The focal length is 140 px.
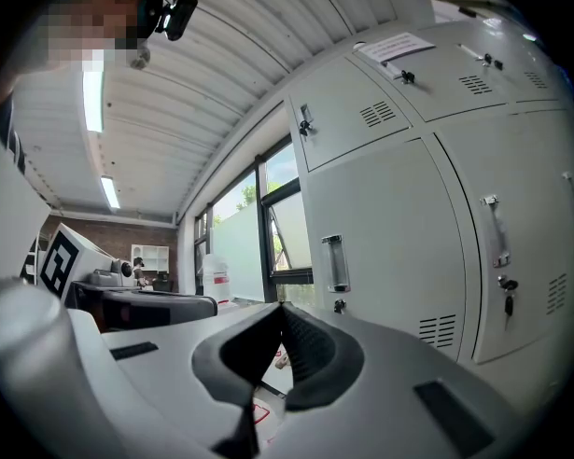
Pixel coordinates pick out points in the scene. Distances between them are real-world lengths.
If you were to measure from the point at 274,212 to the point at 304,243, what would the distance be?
0.50m

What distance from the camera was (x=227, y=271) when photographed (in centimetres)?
123.5

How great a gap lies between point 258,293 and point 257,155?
1.75 meters

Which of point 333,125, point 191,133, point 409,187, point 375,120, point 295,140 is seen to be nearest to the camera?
point 409,187

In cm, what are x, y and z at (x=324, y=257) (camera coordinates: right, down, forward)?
(7.5, 5.5, 27.6)

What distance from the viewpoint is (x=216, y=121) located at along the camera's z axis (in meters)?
1.39

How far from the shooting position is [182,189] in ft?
8.17

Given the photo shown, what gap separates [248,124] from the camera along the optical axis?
1.35 meters

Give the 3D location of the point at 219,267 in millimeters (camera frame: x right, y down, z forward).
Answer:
(-609, 342, 1179)

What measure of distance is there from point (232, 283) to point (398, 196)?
7.145 ft

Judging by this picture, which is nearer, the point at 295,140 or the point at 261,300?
the point at 295,140

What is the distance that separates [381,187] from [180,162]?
8.767 ft

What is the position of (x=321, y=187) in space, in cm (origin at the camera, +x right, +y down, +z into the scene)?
(7.8, -9.4, 30.9)

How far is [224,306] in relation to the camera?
103.7 centimetres

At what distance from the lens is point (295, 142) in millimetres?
387

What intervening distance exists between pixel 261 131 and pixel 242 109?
0.41m

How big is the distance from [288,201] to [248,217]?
63.9 cm

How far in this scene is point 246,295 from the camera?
1705 millimetres

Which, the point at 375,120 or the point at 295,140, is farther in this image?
the point at 295,140

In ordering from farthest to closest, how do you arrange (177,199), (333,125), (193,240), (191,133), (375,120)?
1. (193,240)
2. (177,199)
3. (191,133)
4. (333,125)
5. (375,120)

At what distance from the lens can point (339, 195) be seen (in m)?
0.28

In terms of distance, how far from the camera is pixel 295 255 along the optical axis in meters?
1.40

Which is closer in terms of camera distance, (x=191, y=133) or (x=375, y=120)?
(x=375, y=120)
